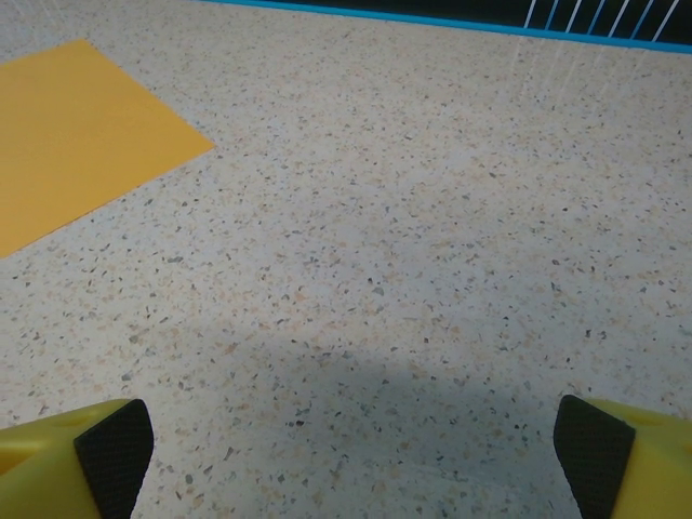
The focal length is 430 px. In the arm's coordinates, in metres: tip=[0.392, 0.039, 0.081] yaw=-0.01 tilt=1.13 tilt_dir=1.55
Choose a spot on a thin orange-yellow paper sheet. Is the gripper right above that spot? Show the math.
Thin orange-yellow paper sheet: at (84, 135)
Going straight down, the gripper lands at: (349, 487)
Offset right in the image: about -0.168 m
Offset up in the image: about 0.201 m
Image right, in the arm's axes = (cos(yaw), sin(yaw)) = (cos(-0.01), sin(-0.01)) = (1.000, -0.010)
Image up, in the arm's axes = (-sin(yaw), cos(yaw)) = (0.010, 1.000)
Move = offset right * image right + offset up * image up = -0.168 * (1.000, -0.010) + 0.201 * (0.010, 1.000) = (-0.166, 0.203) m
New position = tip + move = (0.392, 0.039) + (-0.166, 0.203) = (0.226, 0.242) m
Length of the move = sqrt((-0.166)^2 + 0.203^2) = 0.262 m
Lined up (within 0.02 m)? 0.262 >= 0.02, so no
